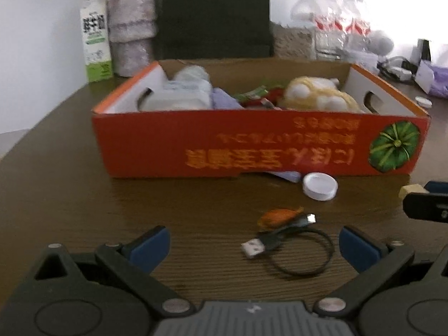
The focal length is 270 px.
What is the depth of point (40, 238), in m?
0.173
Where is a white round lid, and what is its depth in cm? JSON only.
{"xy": [319, 186], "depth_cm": 23.3}
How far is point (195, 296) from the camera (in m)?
0.151
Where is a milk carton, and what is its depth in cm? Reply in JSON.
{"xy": [95, 37], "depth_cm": 53.7}
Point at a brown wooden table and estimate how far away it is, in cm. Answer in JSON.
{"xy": [78, 208], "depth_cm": 21.0}
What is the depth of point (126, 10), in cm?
49.8
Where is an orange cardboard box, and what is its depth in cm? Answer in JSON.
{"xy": [257, 151], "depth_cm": 23.6}
